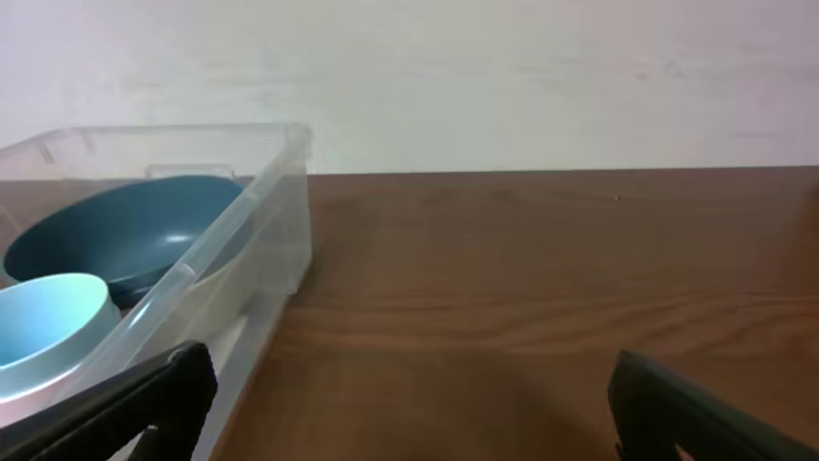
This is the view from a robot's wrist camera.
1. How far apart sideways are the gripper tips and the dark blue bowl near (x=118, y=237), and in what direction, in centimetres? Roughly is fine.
26 to the left
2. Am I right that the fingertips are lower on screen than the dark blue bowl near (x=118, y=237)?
yep
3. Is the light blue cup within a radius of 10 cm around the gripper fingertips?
nope
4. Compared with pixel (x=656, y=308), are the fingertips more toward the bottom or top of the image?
bottom
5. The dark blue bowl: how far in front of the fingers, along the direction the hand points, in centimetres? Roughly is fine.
26
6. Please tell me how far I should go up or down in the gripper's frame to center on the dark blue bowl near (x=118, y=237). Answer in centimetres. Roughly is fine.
9 down
